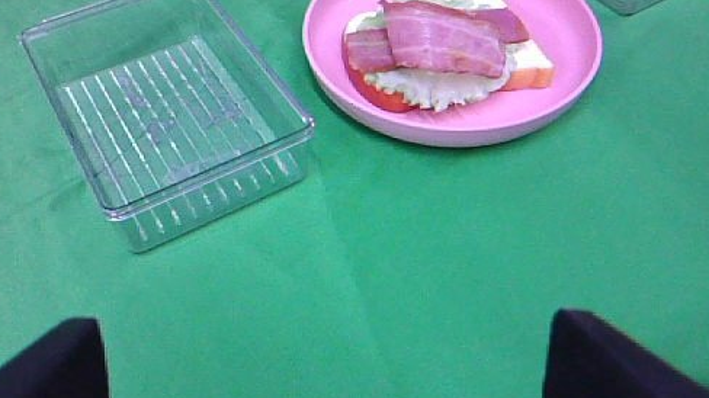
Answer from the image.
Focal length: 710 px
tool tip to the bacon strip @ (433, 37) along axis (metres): 0.369
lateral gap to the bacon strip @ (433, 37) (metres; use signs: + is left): -0.078
